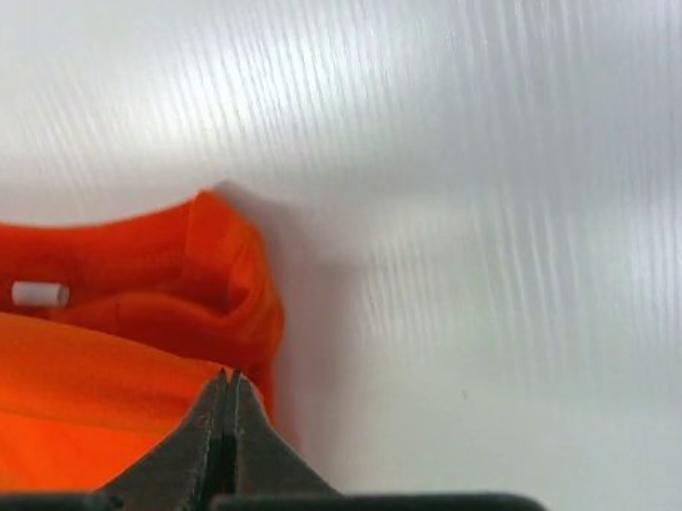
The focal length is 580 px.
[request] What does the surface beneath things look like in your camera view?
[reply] It is a pale, whitish-grey surface with a soft sheen and faint streaks.
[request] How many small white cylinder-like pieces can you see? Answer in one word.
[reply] One
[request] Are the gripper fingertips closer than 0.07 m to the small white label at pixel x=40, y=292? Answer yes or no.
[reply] no
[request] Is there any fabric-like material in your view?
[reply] Yes, there is.
